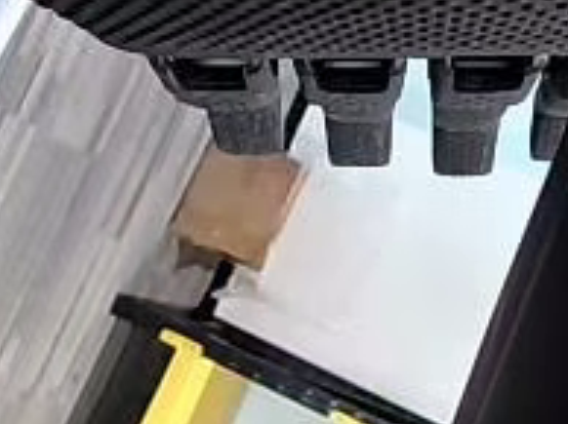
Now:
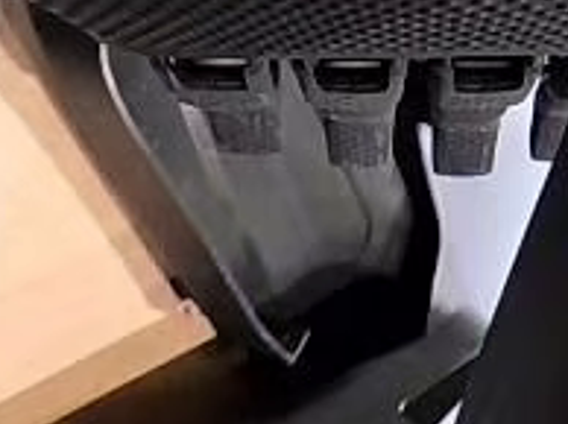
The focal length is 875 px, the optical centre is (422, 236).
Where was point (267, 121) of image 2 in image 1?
on the gripper
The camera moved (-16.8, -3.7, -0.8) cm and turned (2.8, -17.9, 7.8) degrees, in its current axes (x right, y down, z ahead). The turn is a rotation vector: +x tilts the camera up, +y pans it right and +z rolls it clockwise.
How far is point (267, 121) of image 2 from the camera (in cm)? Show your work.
Same point in image 1: it moves with the camera, so can't triangulate
Depth by eye ≈ 15.8 cm
